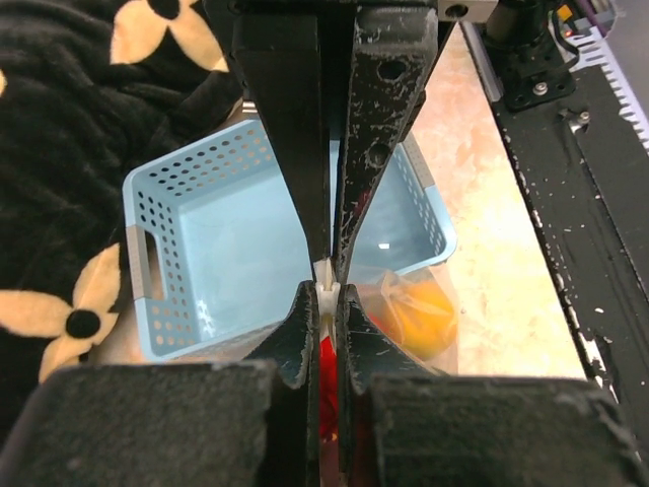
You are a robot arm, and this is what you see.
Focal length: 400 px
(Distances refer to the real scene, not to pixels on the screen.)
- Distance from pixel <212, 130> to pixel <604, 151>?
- approximately 42.0 centimetres
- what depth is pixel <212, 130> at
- approximately 47.0 centimetres
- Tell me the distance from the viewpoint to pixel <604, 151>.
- approximately 38.4 centimetres
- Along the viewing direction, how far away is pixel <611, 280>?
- approximately 35.2 centimetres
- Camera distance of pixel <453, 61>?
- approximately 46.5 centimetres
